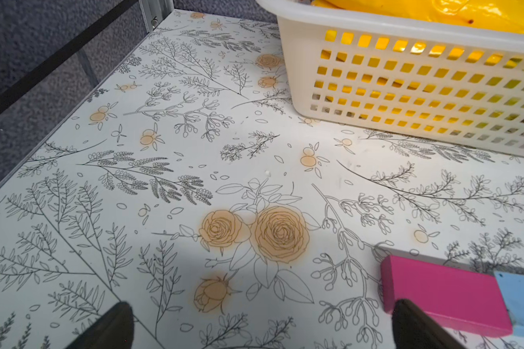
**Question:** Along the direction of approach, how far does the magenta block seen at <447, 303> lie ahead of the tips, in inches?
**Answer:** 1.4 in

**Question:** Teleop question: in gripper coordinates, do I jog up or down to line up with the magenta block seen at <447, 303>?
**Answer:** down

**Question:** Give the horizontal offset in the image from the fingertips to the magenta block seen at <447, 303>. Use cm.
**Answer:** 10.3 cm right

